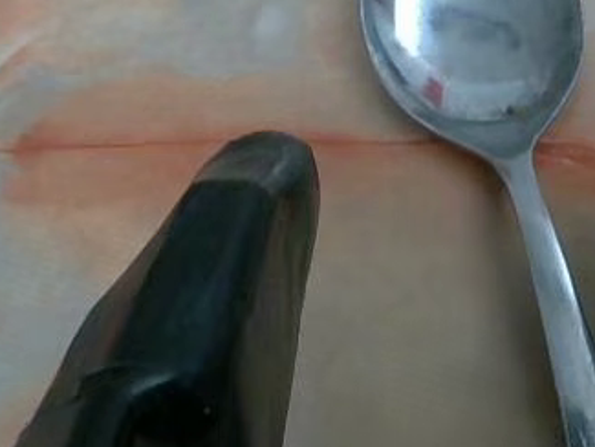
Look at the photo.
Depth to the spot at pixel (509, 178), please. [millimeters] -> 117 millimeters
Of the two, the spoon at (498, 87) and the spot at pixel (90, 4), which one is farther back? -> the spot at pixel (90, 4)
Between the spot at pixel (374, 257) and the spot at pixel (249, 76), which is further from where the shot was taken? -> the spot at pixel (249, 76)
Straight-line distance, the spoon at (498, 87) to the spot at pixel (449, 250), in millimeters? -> 30 millimeters
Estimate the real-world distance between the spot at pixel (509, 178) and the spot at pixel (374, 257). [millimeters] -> 25 millimeters
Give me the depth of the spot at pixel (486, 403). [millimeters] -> 104 millimeters
